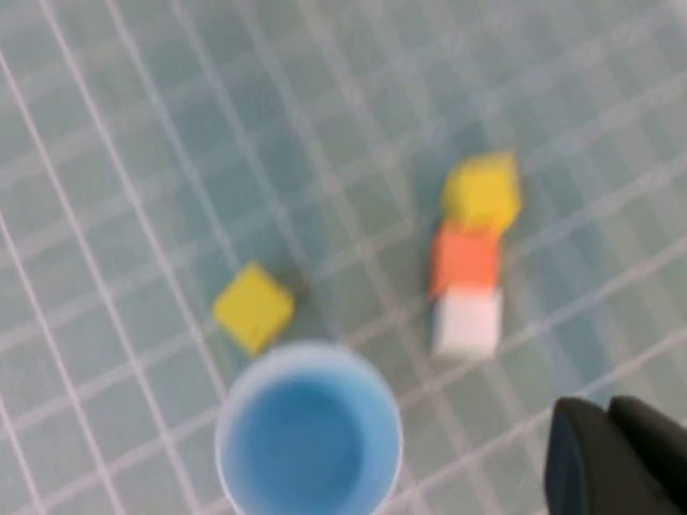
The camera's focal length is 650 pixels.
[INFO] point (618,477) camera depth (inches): 3.4
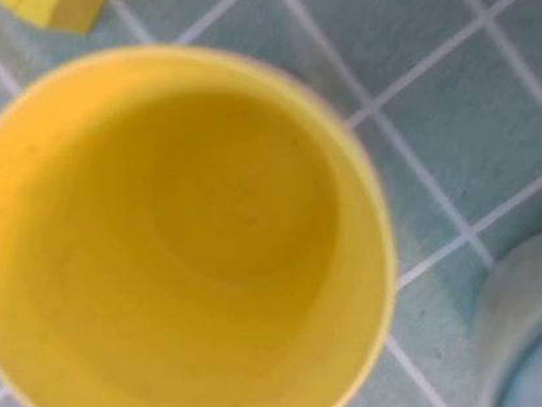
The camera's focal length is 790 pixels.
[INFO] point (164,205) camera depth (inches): 8.5
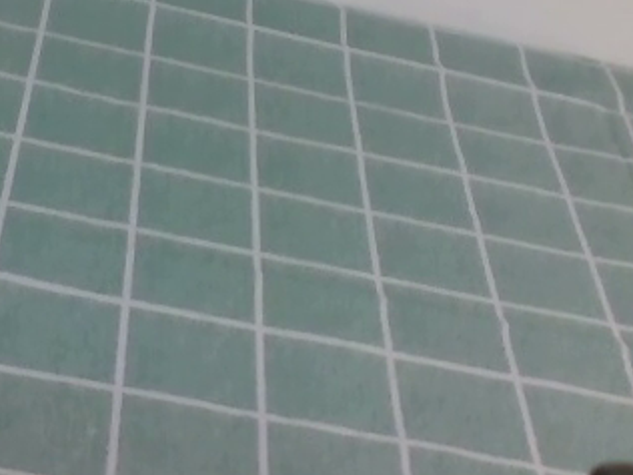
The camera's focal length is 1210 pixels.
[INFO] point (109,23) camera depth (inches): 19.8
